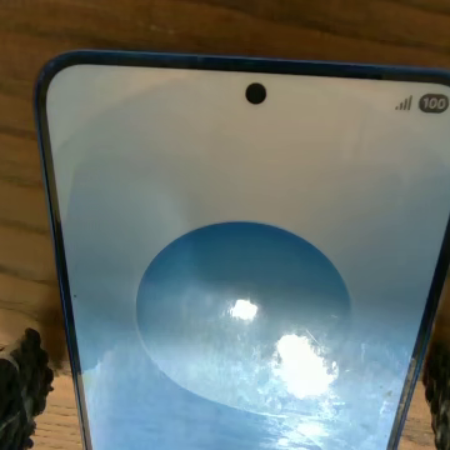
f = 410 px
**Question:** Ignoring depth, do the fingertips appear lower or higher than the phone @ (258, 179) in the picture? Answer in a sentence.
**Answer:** In the picture, the fingertips appear lower than the phone @ (258, 179).

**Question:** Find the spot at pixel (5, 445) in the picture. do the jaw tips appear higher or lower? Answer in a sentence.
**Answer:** In the picture, the jaw tips appear higher than the spot at pixel (5, 445).

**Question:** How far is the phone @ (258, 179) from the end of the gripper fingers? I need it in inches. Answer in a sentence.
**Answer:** The phone @ (258, 179) is located 1.9 inches from the end effector's fingertips.

